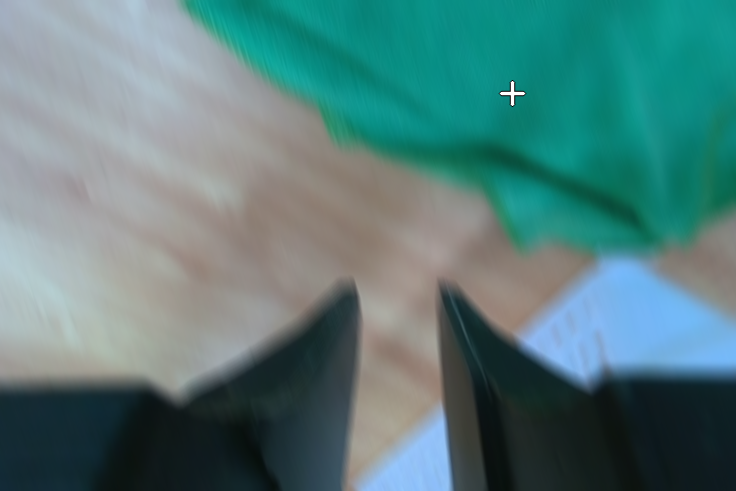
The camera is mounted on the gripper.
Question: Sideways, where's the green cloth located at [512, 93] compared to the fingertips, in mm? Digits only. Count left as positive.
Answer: -46

